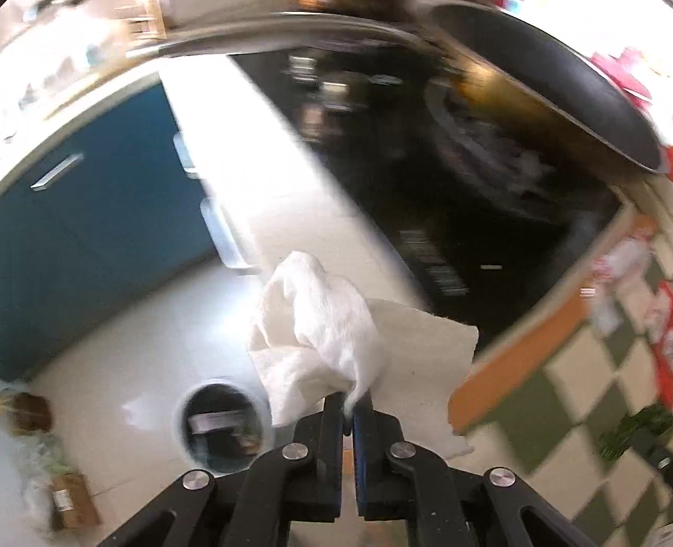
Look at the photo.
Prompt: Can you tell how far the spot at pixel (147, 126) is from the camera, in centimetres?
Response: 56.8cm.

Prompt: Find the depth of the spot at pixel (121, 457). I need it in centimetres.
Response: 75.1cm.

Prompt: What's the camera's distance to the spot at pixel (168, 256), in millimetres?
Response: 962mm.

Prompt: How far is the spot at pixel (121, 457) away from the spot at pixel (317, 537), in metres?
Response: 0.715m.

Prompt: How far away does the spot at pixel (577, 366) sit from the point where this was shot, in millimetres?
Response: 233mm.

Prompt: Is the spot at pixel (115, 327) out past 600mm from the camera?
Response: Yes.

